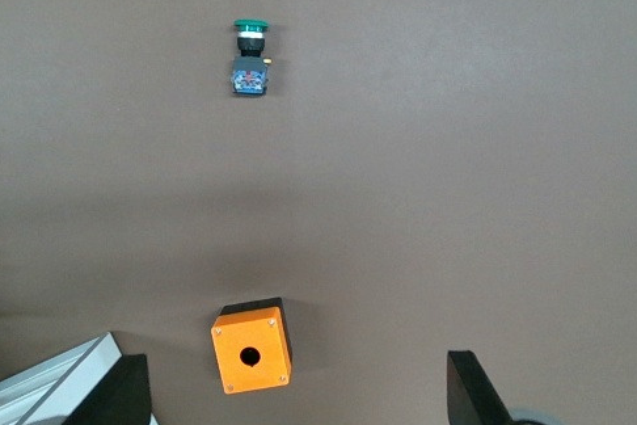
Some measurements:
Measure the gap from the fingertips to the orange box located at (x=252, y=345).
approximately 0.409 m
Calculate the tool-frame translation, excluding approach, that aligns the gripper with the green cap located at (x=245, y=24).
left 0.077 m and up 0.177 m
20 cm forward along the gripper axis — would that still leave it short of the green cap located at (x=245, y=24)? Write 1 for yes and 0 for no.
1
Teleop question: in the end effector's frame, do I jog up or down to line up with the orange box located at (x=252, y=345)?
down
